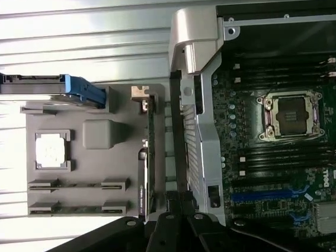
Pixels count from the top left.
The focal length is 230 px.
**In this image, is the processor socket at 291,115 over 60 cm away from the camera?**
no

**In this image, is the spot at 45,112 over 20 cm away from the camera?**
yes

**In this image, is the spot at 128,161 over 50 cm away from the camera?**
no

**In this image, is the spot at 87,54 over 20 cm away from the camera?**
yes

**In this image, is the spot at 137,88 over 40 cm away from the camera?**
no

**In this image, is the spot at 33,79 over 10 cm away from the camera?**
yes

